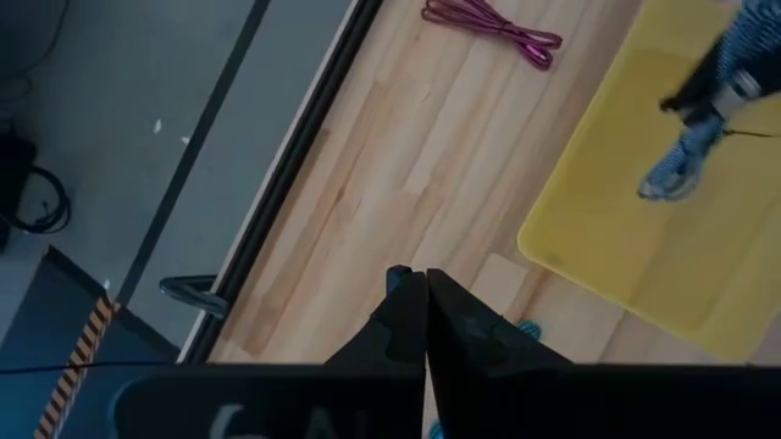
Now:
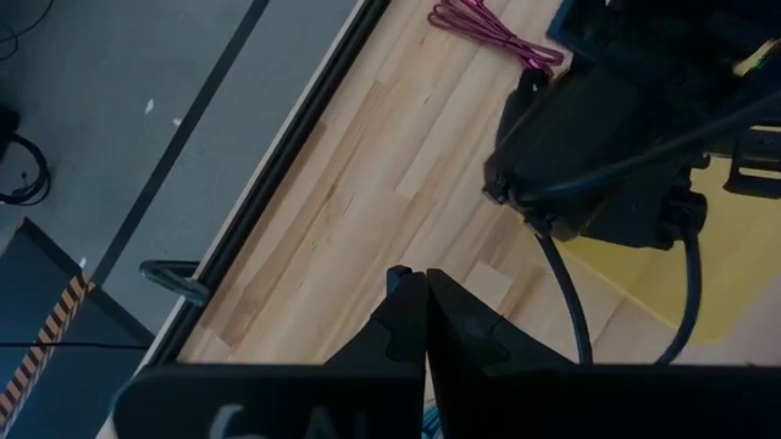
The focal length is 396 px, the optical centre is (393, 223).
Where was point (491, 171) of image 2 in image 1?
moved
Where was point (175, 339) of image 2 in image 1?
[199, 353]
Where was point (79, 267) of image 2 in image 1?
[104, 289]
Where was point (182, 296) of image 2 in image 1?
[202, 310]
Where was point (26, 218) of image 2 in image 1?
[50, 246]
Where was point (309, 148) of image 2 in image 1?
[314, 154]
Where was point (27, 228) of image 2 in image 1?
[52, 255]
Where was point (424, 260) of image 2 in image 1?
[437, 256]
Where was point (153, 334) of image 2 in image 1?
[179, 350]
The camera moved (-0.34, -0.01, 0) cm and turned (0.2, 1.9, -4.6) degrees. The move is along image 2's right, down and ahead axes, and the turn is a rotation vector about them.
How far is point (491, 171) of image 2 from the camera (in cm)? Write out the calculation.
Same point in image 1: it moved, so can't triangulate
Depth by eye ≈ 19.5 cm
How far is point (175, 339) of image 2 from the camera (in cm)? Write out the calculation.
Same point in image 1: (199, 353)
Lens distortion: small
Corrected for the turn = (199, 353) rotated by (-0.2, -1.9, 4.6) degrees = (172, 340)
Parallax in x = 172 - 175 = -3 px, too small to triangulate
Depth by eye ≈ 49.0 cm
